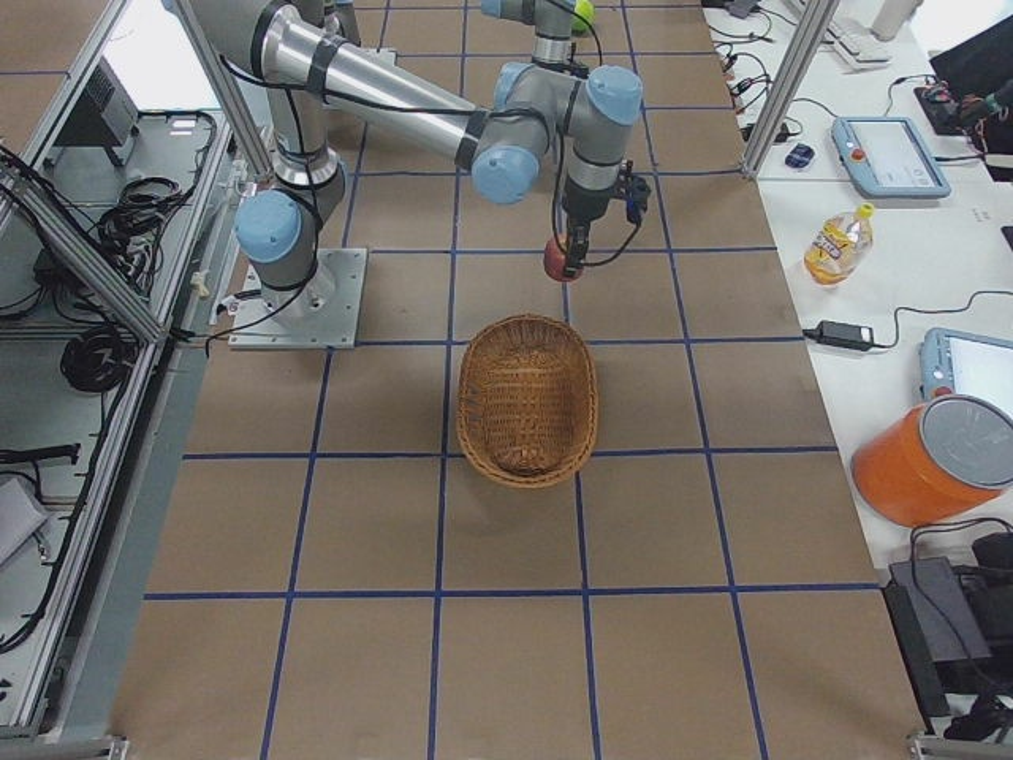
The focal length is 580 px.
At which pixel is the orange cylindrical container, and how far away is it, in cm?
(952, 453), 91.6 cm
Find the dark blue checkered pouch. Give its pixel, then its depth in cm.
(798, 157), 152.4 cm
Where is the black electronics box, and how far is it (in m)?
(953, 623), 0.902 m
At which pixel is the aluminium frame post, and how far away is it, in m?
(803, 46), 1.134 m
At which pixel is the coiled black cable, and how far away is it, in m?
(97, 358), 2.007 m
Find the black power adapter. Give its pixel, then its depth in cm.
(833, 333), 125.8 cm
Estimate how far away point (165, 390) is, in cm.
204.8
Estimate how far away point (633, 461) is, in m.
1.053
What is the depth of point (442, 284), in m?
1.257
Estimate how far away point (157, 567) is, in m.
0.959
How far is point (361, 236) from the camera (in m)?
1.314
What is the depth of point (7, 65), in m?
1.575
